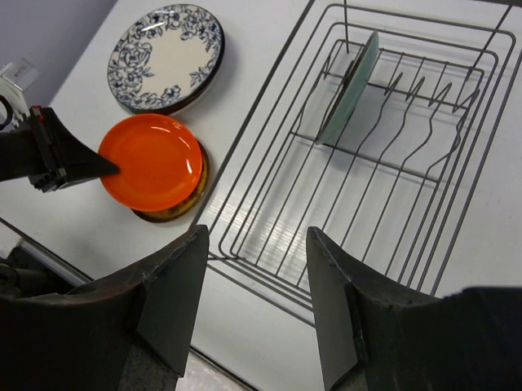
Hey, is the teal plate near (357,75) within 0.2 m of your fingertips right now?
No.
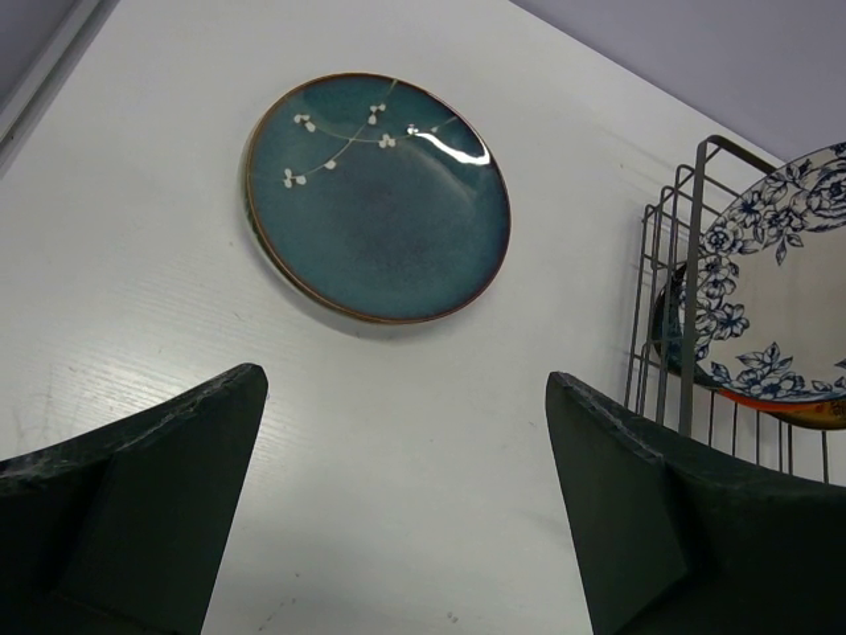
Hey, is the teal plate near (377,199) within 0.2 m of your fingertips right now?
No.
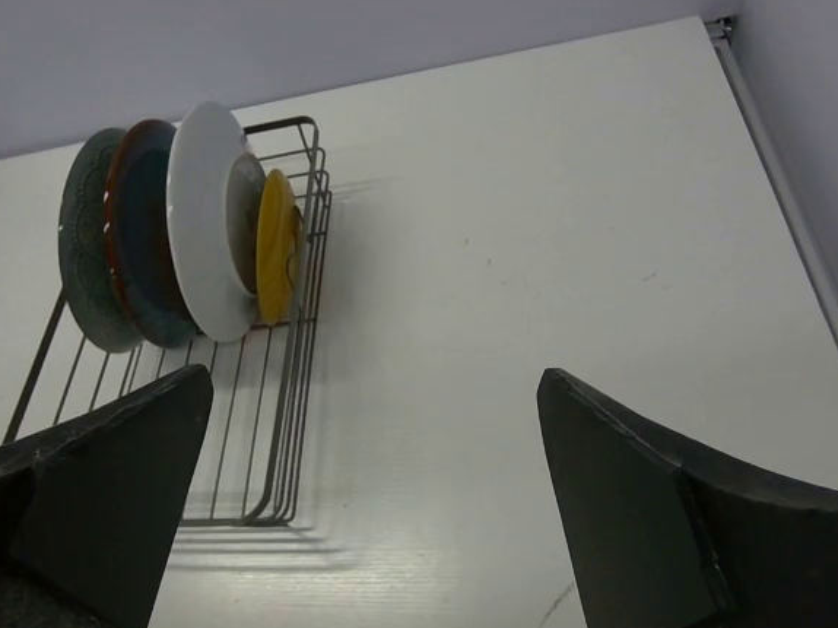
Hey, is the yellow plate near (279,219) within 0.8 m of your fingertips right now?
Yes.
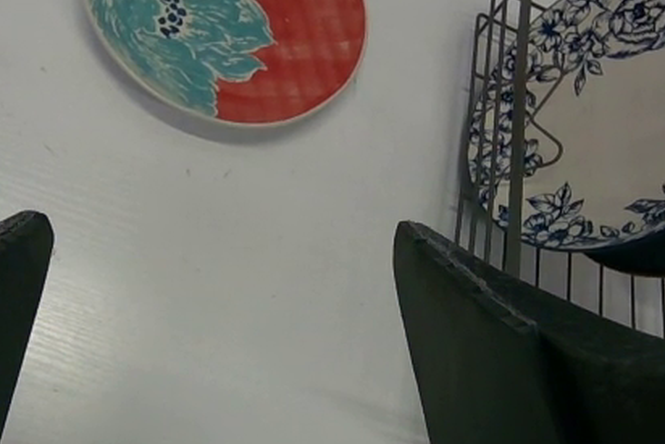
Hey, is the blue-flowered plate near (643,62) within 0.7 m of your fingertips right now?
Yes.
